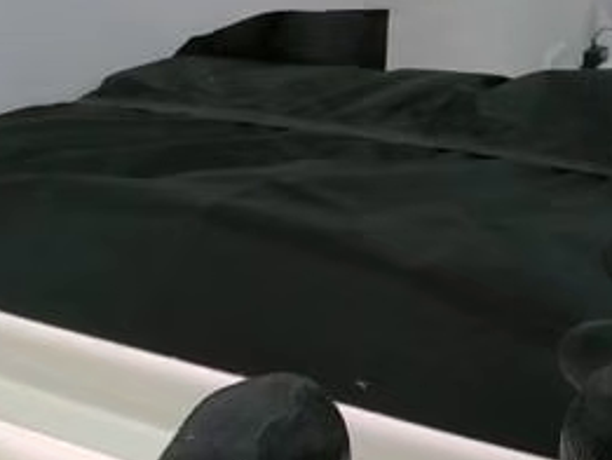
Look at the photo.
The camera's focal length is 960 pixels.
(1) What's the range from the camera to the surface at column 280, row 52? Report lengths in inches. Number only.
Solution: 33.0
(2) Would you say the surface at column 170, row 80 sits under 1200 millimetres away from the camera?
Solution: Yes
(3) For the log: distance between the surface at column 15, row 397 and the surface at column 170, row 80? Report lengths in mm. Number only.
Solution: 444
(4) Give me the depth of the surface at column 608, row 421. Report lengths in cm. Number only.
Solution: 8.5
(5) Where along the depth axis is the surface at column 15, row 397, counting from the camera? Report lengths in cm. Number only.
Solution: 37.9
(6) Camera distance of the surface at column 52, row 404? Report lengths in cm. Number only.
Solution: 37.5
